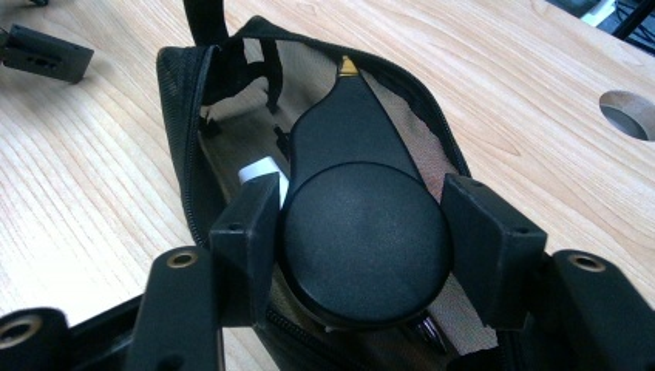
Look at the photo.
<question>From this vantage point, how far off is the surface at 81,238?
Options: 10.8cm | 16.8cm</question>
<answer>16.8cm</answer>
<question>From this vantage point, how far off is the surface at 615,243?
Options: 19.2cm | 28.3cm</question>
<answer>19.2cm</answer>
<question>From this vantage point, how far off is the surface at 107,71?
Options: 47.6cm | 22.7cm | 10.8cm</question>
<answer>22.7cm</answer>
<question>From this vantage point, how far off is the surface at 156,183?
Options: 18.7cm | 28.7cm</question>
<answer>18.7cm</answer>
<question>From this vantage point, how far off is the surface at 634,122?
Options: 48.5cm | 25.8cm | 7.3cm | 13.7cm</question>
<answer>25.8cm</answer>
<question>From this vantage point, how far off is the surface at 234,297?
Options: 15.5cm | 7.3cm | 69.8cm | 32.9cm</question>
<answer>7.3cm</answer>
